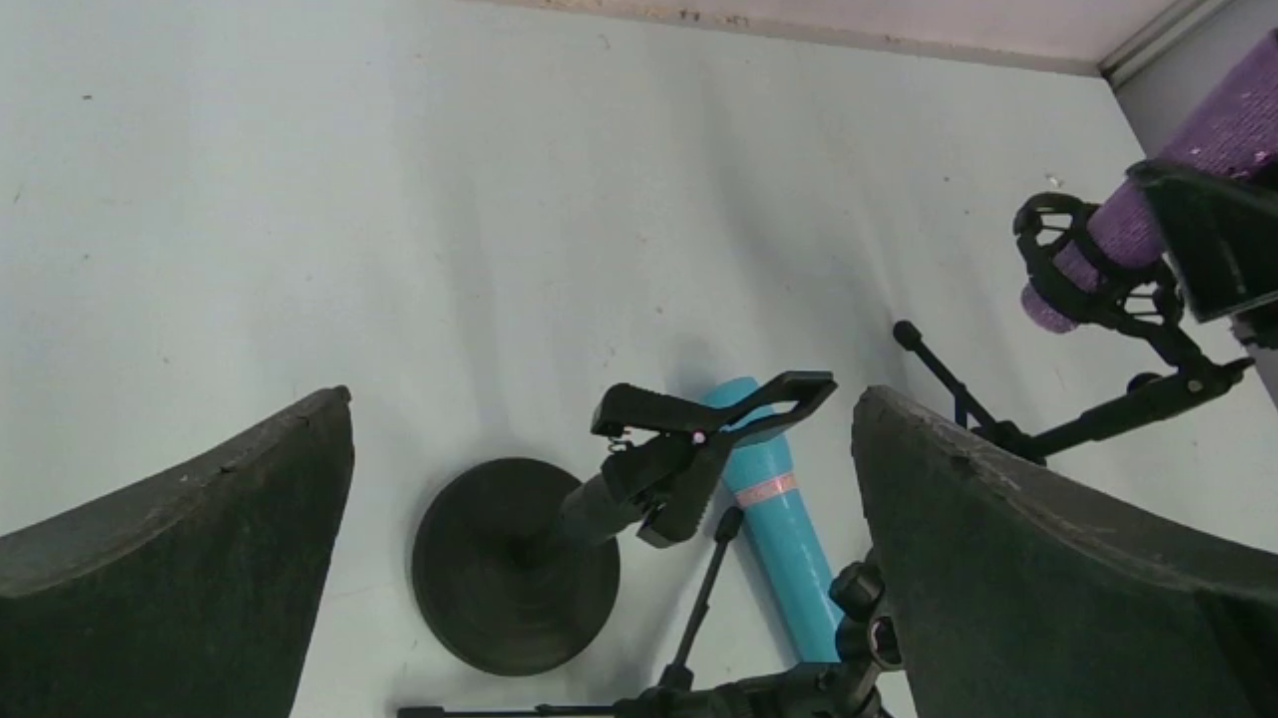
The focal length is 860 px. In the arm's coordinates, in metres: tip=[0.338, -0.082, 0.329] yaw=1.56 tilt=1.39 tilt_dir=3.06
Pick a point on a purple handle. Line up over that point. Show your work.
Purple handle: at (1277, 96)
Spot straight below the gripper: (384, 639)
Error right in the picture ≈ 0.319 m
Error up in the picture ≈ 0.194 m
Picture right, in the arm's axes = (cos(yaw), sin(yaw)) = (cos(1.56), sin(1.56)) = (0.011, 1.000)
Picture up, in the arm's axes = (-sin(yaw), cos(yaw)) = (-1.000, 0.011)
Move = error right × picture right + error up × picture up = 0.319 × (0.011, 1.000) + 0.194 × (-1.000, 0.011) = (-0.190, 0.321) m
New position = tip + move = (0.338, -0.082) + (-0.190, 0.321) = (0.148, 0.239) m
Distance to move = √((-0.190)² + 0.321²) = 0.373 m
Lined up to begin with (within 0.02 m)? 0.373 ≥ 0.02, so no
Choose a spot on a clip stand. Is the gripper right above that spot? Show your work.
Clip stand: at (513, 559)
Spot straight below the gripper: (384, 639)
Error right in the picture ≈ 0.059 m
Error up in the picture ≈ 0.040 m
Picture right, in the arm's axes = (cos(yaw), sin(yaw)) = (cos(1.56), sin(1.56)) = (0.011, 1.000)
Picture up, in the arm's axes = (-sin(yaw), cos(yaw)) = (-1.000, 0.011)
Move = error right × picture right + error up × picture up = 0.059 × (0.011, 1.000) + 0.040 × (-1.000, 0.011) = (-0.039, 0.059) m
New position = tip + move = (0.338, -0.082) + (-0.039, 0.059) = (0.299, -0.023) m
Distance to move = √((-0.039)² + 0.059²) = 0.071 m
Lined up (within 0.02 m)? 0.071 ≥ 0.02, so no
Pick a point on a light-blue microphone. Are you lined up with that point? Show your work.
Light-blue microphone: at (760, 479)
Spot straight below the gripper: (384, 639)
Error right in the picture ≈ 0.196 m
Error up in the picture ≈ 0.089 m
Picture right, in the arm's axes = (cos(yaw), sin(yaw)) = (cos(1.56), sin(1.56)) = (0.011, 1.000)
Picture up, in the arm's axes = (-sin(yaw), cos(yaw)) = (-1.000, 0.011)
Move = error right × picture right + error up × picture up = 0.196 × (0.011, 1.000) + 0.089 × (-1.000, 0.011) = (-0.087, 0.197) m
New position = tip + move = (0.338, -0.082) + (-0.087, 0.197) = (0.251, 0.115) m
Distance to move = √((-0.087)² + 0.197²) = 0.215 m
Lined up (within 0.02 m)? 0.215 ≥ 0.02, so no
